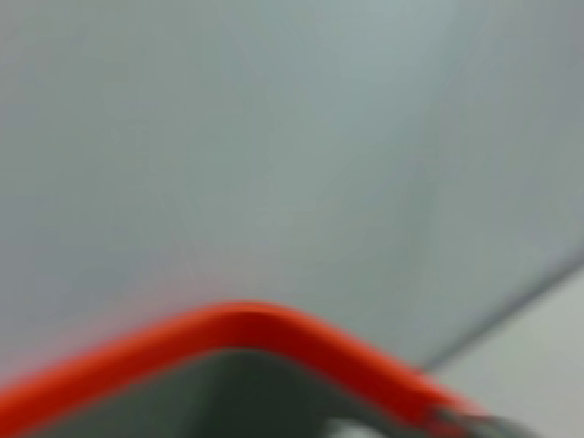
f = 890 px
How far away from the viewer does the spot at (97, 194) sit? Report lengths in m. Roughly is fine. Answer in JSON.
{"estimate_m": 0.39}
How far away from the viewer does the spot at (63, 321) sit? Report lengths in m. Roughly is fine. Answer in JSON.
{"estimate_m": 0.41}
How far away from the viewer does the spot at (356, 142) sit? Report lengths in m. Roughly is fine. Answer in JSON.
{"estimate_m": 0.54}
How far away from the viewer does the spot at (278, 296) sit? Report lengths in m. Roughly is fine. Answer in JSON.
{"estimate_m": 0.55}
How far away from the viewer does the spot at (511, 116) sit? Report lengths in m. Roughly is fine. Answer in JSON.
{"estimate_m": 0.69}
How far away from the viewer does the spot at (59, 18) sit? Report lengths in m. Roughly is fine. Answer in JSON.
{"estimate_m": 0.33}
